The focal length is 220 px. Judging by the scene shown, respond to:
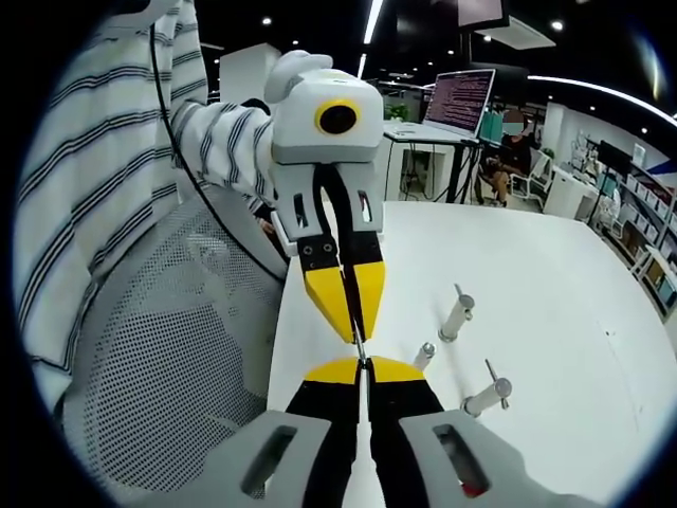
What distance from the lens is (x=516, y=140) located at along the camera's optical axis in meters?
1.534

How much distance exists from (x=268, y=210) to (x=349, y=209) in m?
0.833

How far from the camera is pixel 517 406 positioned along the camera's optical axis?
160mm

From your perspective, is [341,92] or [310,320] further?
[310,320]

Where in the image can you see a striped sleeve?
(227,138)

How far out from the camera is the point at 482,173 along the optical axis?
1910mm

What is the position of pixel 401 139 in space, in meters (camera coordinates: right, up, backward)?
(0.118, 0.295, -0.485)

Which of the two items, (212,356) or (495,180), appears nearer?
(212,356)

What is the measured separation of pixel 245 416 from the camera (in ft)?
0.619

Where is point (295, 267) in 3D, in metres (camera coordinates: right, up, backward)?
(-0.090, -0.012, -0.346)

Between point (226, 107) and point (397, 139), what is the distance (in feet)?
1.327

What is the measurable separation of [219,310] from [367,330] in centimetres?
18.5

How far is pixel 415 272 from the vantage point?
1.119ft

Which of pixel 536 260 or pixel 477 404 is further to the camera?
pixel 536 260

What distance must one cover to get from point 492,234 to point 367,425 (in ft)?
1.518

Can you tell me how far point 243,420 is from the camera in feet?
0.598

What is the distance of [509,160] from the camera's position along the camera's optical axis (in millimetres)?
1657

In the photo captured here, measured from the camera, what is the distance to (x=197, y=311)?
0.191 metres
